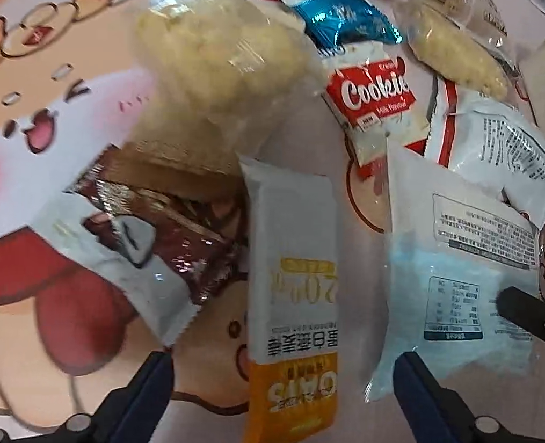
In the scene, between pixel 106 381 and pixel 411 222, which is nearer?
pixel 106 381

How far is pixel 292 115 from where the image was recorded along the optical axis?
0.545ft

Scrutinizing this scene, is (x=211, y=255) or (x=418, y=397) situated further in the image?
(x=211, y=255)

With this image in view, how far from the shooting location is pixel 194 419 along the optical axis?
0.126 meters

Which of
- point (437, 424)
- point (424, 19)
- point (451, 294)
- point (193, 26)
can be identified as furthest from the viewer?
point (424, 19)

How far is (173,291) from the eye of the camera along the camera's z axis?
0.396 feet

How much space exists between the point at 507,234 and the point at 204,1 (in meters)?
0.204

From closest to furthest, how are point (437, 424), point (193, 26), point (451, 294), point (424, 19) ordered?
point (437, 424)
point (193, 26)
point (451, 294)
point (424, 19)

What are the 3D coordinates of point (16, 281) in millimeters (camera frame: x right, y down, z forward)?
(-117, 22, 115)

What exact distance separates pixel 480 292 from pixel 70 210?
20.0 centimetres

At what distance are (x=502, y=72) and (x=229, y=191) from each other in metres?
0.243

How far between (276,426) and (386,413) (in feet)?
0.269

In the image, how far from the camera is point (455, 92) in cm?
19.6

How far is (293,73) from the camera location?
0.129 meters

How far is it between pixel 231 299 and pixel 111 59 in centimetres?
14.0

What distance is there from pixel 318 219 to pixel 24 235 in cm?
13.4

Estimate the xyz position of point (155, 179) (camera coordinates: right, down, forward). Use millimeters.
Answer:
(-49, -19, 133)

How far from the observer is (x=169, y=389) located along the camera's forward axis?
0.096 metres

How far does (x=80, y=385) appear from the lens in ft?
0.377

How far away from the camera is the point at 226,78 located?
113mm

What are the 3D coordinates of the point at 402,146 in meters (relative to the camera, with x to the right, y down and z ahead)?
(0.068, -0.042, 0.164)

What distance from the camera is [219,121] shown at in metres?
0.118

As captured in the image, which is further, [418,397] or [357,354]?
[357,354]
